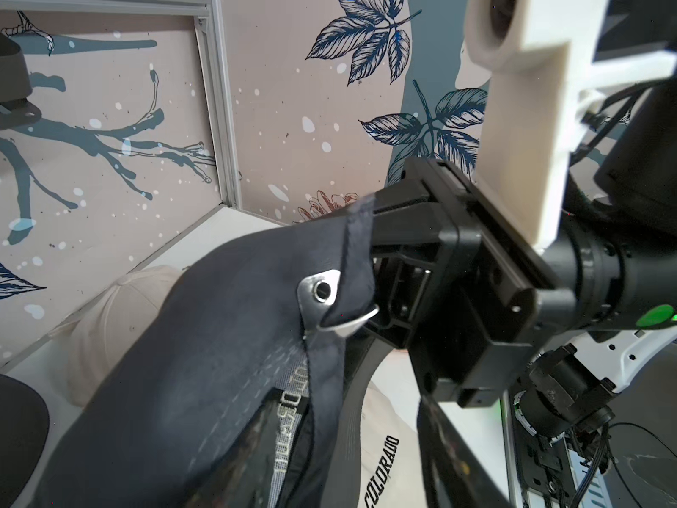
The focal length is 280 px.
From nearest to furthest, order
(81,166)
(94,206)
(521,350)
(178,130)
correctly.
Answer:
1. (521,350)
2. (81,166)
3. (94,206)
4. (178,130)

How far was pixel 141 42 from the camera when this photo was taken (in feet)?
1.694

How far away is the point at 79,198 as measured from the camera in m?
0.501

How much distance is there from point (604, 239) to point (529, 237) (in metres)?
0.055

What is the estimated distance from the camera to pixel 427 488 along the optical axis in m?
0.084

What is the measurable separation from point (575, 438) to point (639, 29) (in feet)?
1.832

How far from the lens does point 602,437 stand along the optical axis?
38.3 cm

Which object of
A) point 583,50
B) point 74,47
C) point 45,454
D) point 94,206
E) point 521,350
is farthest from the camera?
point 94,206

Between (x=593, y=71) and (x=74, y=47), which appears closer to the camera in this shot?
(x=593, y=71)

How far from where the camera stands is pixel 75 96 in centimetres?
45.5

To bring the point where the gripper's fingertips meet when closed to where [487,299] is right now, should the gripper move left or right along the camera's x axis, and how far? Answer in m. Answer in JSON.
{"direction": "right", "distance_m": 0.052}

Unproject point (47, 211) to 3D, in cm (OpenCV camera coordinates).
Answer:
(-46.5, -6.3, 46.4)

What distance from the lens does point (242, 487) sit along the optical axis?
6.4 centimetres

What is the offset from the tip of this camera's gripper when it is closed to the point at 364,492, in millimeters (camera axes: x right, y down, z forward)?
(27, 191, 214)

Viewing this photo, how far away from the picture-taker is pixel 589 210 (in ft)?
0.425

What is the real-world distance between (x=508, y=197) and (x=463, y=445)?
0.084 m

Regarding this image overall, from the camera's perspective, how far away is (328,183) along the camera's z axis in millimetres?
717

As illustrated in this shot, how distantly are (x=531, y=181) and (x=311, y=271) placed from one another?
80 mm

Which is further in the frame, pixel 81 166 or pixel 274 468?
pixel 81 166

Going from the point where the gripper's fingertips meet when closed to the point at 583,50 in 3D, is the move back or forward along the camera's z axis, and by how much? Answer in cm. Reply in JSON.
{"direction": "back", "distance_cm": 2.7}

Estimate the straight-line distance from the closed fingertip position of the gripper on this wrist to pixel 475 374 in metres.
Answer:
0.049

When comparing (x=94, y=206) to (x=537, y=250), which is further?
(x=94, y=206)

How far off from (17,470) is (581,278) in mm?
554

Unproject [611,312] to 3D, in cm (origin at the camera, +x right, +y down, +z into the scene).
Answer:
(12.2, 2.5, 12.6)

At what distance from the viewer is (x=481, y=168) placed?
0.422 ft

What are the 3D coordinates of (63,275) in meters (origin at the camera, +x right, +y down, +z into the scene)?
(-0.477, 0.034, 0.504)

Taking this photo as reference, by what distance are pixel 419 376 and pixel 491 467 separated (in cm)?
39.6
